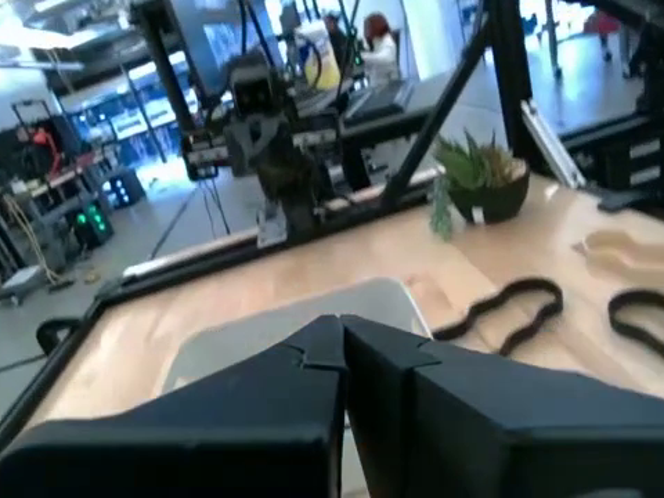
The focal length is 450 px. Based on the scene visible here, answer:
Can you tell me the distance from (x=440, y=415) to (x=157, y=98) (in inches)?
196.61

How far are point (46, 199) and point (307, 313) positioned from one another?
4.657m

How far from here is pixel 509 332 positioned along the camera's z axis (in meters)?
0.393

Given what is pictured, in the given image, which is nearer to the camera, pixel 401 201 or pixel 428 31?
pixel 401 201

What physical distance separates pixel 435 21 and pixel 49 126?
3680mm

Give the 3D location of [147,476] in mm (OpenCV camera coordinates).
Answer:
(-16, 20, 38)

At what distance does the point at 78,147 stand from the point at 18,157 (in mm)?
572

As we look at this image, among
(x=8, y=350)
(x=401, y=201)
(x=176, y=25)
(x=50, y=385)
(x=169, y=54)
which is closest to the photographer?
(x=50, y=385)

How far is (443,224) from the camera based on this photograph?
60.5 centimetres

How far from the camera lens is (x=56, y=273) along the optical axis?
12.842ft

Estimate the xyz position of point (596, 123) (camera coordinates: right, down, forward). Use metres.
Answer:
(0.427, -0.203, 0.764)

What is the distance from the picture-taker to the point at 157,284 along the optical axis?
720 mm

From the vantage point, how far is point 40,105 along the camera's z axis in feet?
13.840

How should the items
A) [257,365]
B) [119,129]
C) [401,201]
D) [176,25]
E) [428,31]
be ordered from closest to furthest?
[257,365], [401,201], [176,25], [428,31], [119,129]

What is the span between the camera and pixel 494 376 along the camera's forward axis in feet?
0.214

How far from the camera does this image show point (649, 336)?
1.094 ft

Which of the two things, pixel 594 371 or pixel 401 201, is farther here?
pixel 401 201

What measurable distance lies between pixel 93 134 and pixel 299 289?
4.672 meters

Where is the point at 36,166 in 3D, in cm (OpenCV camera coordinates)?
(-277.9, -77.7, 396.7)

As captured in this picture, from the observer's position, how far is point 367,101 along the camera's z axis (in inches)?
50.76

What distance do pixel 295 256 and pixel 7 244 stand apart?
4289 mm

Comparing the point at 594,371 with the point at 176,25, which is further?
the point at 176,25

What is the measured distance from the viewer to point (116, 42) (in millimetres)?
4247
